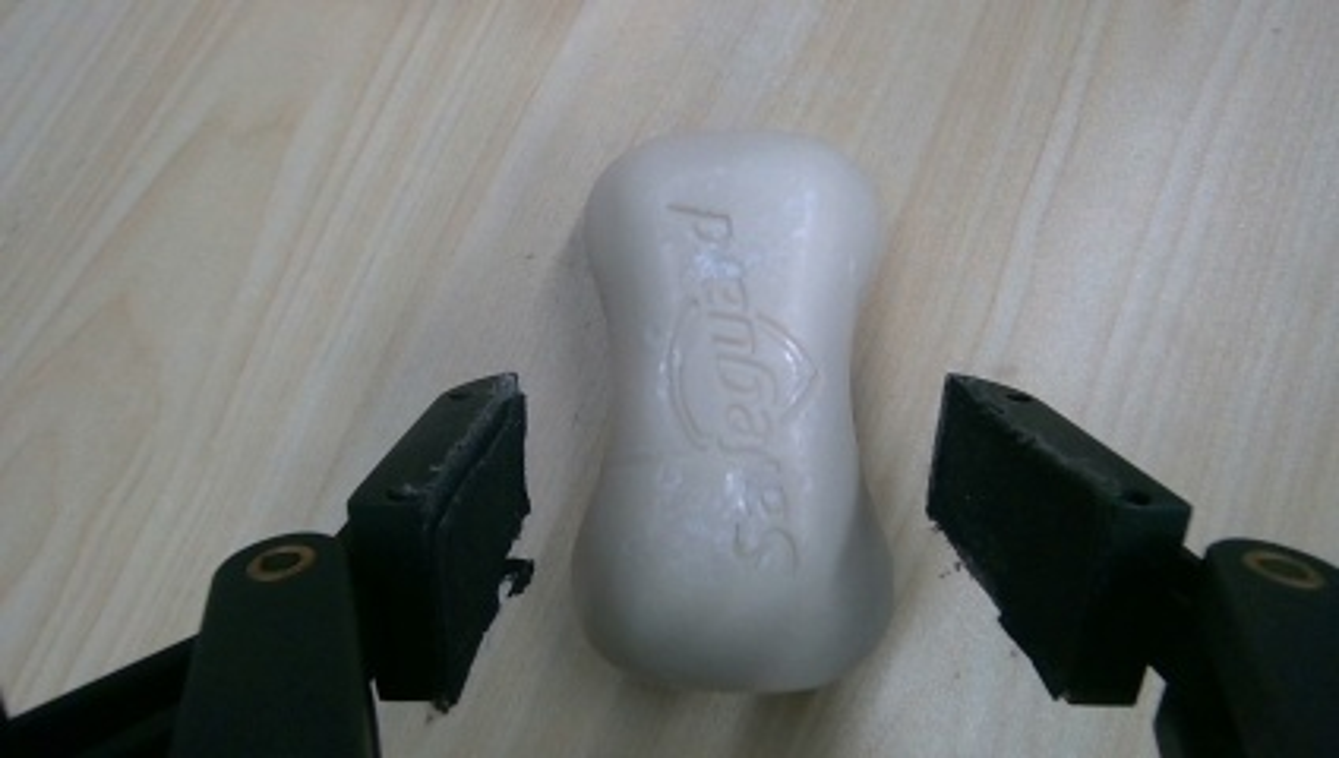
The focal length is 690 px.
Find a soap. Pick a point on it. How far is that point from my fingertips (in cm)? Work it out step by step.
Where the fingertips would meet: pixel (728, 424), depth ≈ 11.4 cm
Soap: pixel (734, 317), depth ≈ 10.6 cm
Forward = object depth - fingertip depth = 10.6 - 11.4 = -0.8 cm
Right of the fingertips ≈ 0.0 cm
Down from the fingertips ≈ -1.7 cm
Total distance = sqrt(forward^2 + right^2 + down^2) = sqrt((-0.8)^2 + 0.0^2 + (-1.7)^2) = 1.9 cm
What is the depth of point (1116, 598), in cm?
6.8
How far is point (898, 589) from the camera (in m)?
0.126
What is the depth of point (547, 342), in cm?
13.9
